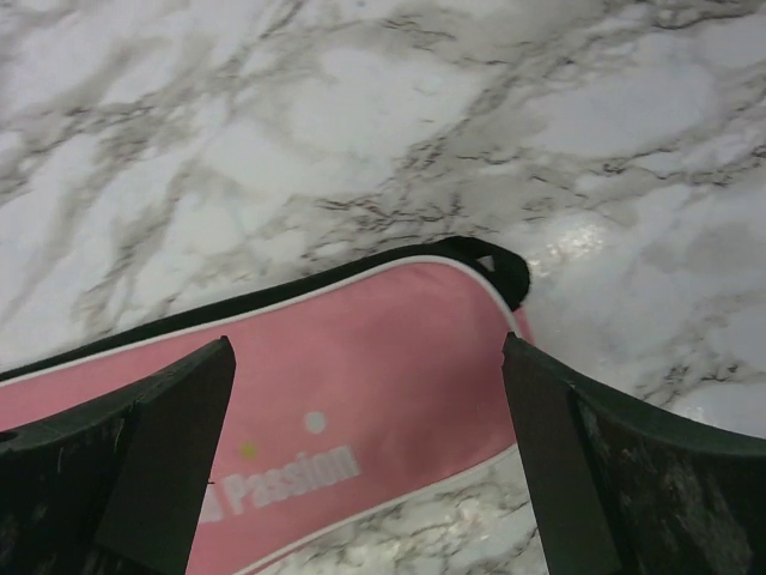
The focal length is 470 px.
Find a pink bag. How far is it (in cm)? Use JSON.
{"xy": [368, 395], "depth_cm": 20.3}
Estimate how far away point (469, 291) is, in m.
0.20
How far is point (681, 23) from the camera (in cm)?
21.1
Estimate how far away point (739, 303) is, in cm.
19.9
